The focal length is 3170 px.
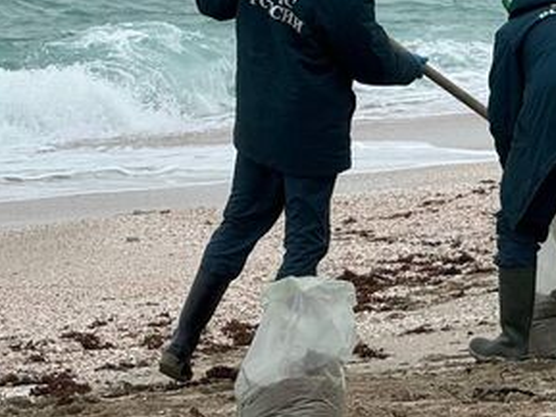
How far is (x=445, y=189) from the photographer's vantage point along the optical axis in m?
22.2

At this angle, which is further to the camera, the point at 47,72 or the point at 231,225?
the point at 47,72

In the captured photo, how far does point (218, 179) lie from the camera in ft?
79.9

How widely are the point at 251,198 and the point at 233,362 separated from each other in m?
1.40

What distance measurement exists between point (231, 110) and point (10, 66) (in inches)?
153

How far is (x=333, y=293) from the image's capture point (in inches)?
339

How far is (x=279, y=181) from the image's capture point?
11324 millimetres

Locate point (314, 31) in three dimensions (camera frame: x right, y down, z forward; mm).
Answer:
(125, -605, 10820)

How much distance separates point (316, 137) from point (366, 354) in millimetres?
1883

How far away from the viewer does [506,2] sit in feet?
38.1

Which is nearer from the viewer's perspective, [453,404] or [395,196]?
[453,404]

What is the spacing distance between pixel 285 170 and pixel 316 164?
0.11m

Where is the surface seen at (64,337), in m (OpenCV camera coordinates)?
(-0.95, 0.57, 14.12)

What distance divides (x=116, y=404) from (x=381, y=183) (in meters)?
12.5

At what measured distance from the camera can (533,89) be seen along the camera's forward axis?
10.7m

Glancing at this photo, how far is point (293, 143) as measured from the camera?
35.9 feet

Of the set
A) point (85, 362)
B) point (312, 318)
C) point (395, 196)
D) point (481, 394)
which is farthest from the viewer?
point (395, 196)

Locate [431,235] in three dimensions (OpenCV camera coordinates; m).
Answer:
(0.90, 0.16, 18.60)

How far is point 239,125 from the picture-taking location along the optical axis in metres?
11.3

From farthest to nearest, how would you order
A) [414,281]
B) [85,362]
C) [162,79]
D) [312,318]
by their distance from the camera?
[162,79] > [414,281] > [85,362] > [312,318]

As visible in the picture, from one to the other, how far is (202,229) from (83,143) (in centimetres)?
851

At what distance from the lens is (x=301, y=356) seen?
340 inches

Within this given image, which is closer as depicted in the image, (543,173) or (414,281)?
(543,173)
